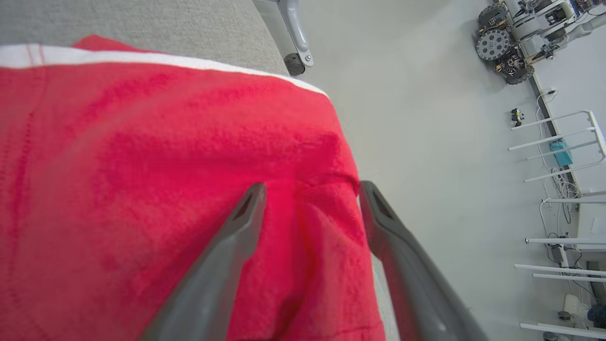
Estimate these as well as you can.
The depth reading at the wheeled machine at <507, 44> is 1.62 m.
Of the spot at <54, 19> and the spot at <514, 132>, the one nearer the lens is the spot at <54, 19>.
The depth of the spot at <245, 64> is 0.19 m.
